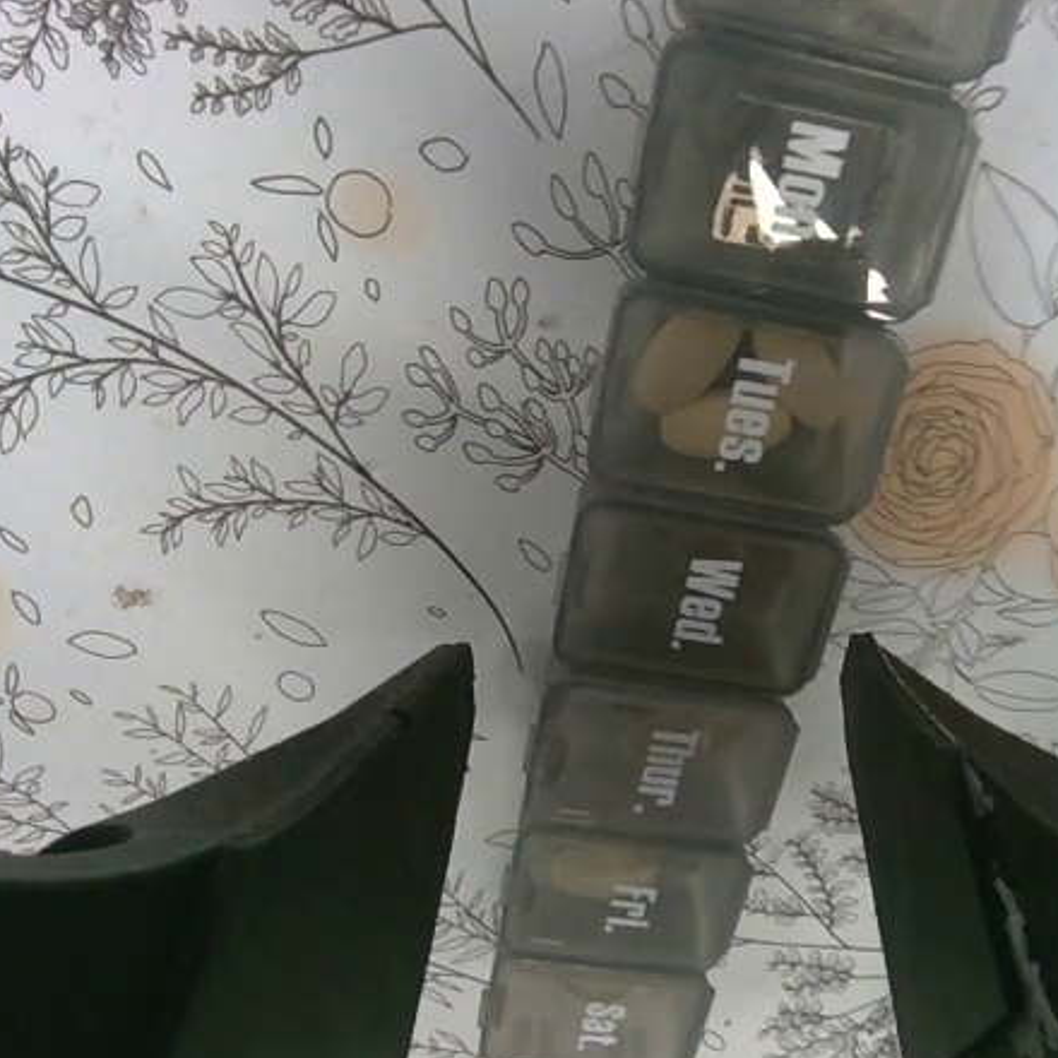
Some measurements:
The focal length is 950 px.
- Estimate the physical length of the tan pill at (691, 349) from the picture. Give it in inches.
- approx. 0.6in
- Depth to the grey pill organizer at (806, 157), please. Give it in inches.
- approx. 4.4in
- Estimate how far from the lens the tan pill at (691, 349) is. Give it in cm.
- approx. 11.9cm
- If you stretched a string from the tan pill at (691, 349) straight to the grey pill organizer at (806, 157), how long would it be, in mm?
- approx. 26mm
